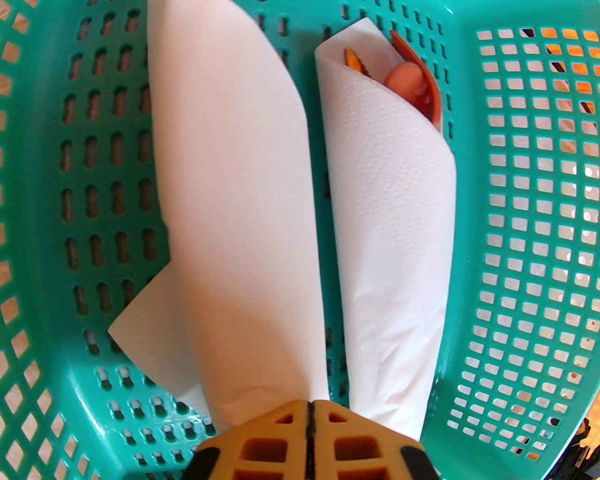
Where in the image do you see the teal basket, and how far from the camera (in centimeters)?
(514,235), 13.2 centimeters

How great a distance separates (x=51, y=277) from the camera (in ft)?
0.244

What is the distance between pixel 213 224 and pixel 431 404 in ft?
0.613

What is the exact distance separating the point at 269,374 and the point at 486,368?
14.2cm

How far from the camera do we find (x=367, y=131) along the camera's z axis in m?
0.086

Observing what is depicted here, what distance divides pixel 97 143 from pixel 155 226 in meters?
0.033

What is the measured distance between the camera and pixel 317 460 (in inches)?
2.27

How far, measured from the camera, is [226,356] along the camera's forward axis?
76 millimetres

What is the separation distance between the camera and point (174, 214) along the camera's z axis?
69mm

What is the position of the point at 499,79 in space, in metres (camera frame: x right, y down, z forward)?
(0.103, -0.088, 0.119)

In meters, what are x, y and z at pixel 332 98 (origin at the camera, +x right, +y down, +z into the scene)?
(0.009, -0.046, 0.088)

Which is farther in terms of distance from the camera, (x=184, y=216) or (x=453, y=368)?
(x=453, y=368)

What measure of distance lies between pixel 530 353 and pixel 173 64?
7.75 inches

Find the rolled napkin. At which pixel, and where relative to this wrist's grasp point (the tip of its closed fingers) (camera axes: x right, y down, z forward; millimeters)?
(228, 186), offset (-11, -60, -23)

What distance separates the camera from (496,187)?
13.6 cm

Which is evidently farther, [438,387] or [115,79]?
[438,387]

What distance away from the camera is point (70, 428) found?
0.072m

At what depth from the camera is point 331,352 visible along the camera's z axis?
13.0cm

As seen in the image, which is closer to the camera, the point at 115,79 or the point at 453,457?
the point at 115,79
